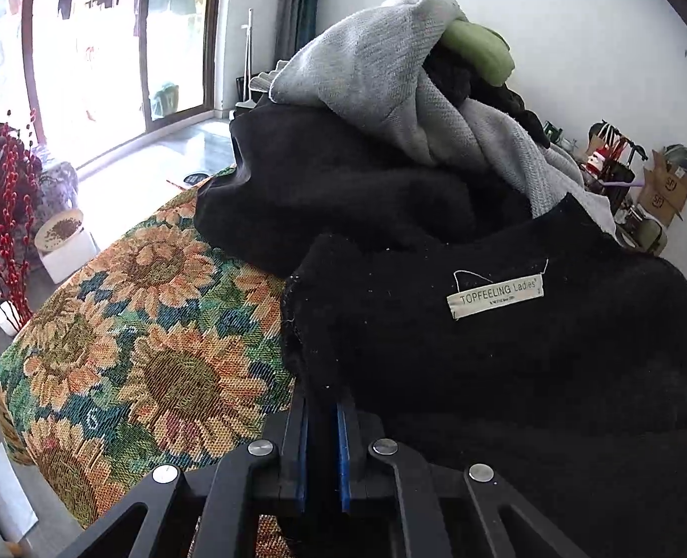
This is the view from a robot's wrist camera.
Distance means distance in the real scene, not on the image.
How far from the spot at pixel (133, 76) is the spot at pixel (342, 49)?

2160 mm.

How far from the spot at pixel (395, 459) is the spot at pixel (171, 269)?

184 mm.

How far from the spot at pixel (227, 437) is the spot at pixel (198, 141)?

2073 mm.

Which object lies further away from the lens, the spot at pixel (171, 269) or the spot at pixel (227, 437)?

The spot at pixel (171, 269).

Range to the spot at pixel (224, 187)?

182 mm.

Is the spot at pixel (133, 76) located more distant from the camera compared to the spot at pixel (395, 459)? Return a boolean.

True

